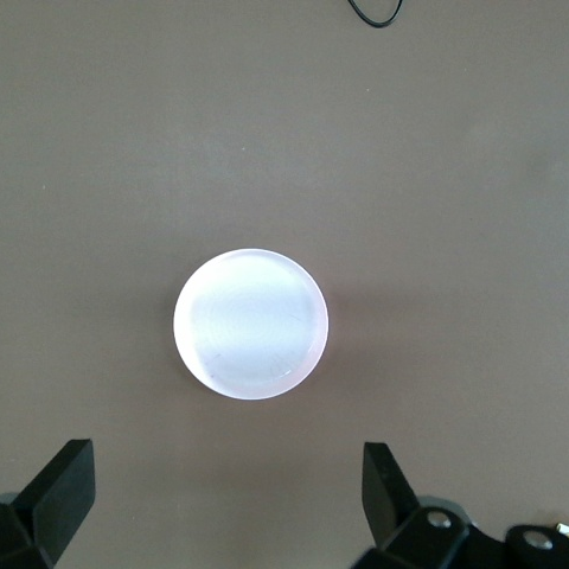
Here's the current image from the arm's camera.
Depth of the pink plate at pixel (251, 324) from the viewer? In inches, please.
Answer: The pink plate appears at a camera distance of 22.0 inches.
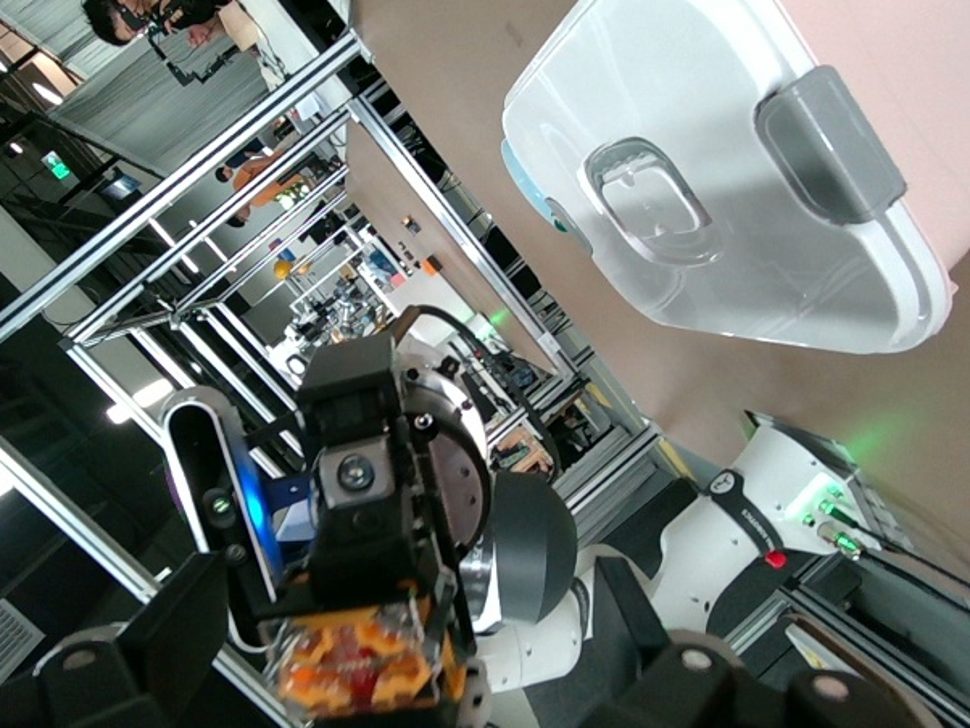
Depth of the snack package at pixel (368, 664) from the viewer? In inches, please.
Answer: The snack package at pixel (368, 664) appears at a camera distance of 7.0 inches.
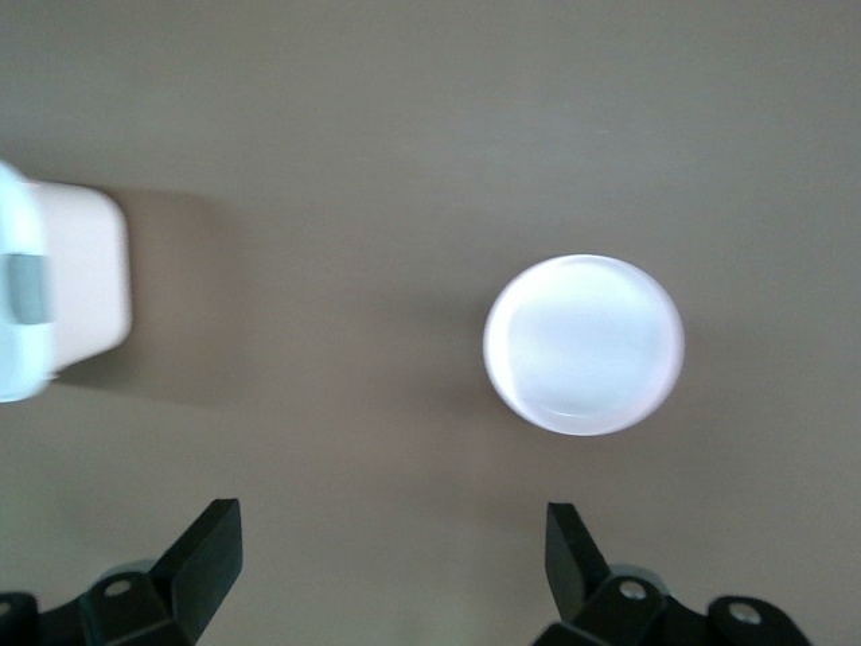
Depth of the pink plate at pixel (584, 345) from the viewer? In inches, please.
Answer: The pink plate at pixel (584, 345) appears at a camera distance of 20.7 inches.
